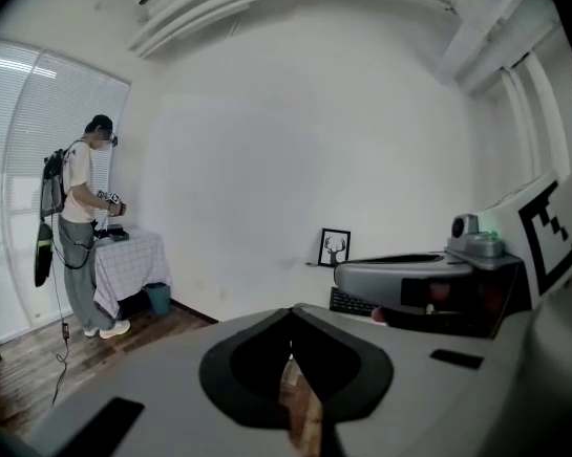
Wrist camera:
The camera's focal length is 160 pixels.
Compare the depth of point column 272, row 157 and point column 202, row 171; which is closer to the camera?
point column 272, row 157
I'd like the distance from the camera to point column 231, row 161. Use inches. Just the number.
38.1
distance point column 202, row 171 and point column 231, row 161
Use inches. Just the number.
10.4
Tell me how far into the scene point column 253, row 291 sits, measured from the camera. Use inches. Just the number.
40.3
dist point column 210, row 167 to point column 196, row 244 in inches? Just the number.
23.2
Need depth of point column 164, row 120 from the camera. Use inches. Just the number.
44.5
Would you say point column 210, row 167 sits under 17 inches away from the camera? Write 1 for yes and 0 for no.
0
